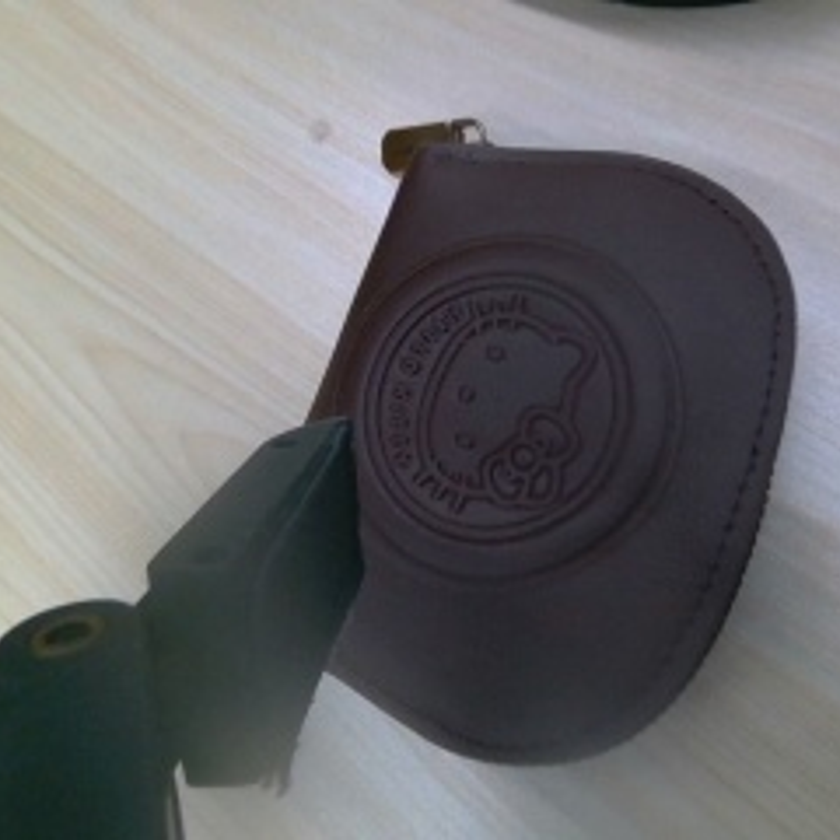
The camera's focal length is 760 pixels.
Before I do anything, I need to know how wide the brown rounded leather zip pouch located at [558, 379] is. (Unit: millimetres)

82 millimetres.

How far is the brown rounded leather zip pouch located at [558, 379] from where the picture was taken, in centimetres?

13.1 centimetres.

